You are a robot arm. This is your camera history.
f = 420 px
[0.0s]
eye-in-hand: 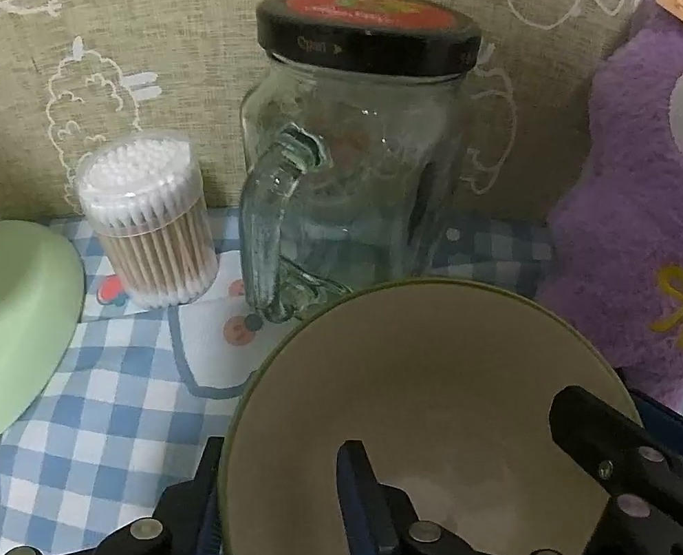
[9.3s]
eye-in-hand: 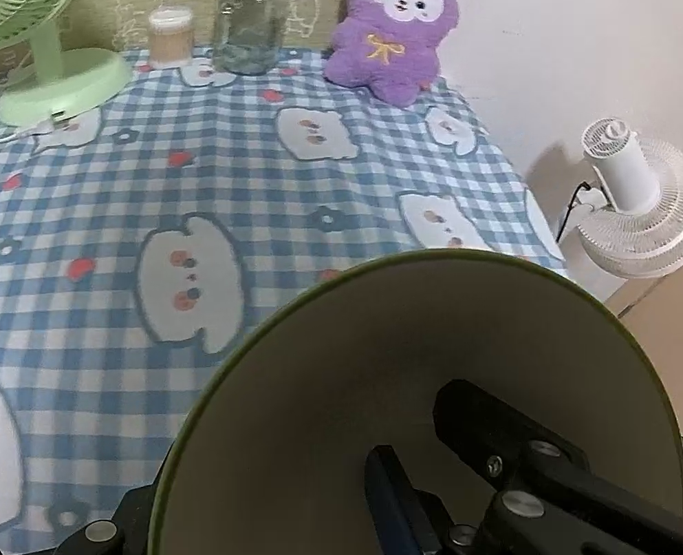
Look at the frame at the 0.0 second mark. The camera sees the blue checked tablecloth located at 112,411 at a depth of 160 mm.
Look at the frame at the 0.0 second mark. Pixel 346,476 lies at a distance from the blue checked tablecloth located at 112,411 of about 123 mm.
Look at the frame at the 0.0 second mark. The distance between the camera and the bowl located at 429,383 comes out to 143 mm.
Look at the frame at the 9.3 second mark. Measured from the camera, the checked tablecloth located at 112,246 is 279 mm away.
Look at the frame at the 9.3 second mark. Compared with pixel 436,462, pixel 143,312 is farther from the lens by 133 mm.
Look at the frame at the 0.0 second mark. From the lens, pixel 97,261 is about 219 mm away.
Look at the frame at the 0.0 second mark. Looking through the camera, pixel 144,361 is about 178 mm away.
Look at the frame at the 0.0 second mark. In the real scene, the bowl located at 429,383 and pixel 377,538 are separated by 77 mm, point to point.
